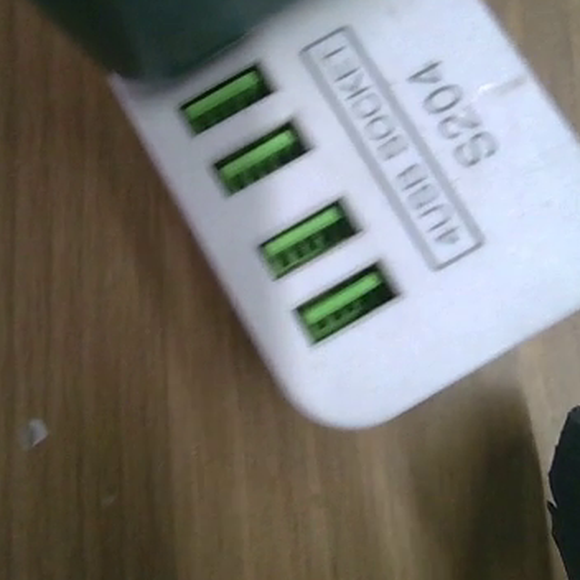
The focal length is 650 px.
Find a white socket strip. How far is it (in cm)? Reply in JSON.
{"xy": [486, 224], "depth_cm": 8.0}
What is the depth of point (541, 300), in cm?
7.8
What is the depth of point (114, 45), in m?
0.069
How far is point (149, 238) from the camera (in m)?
0.114
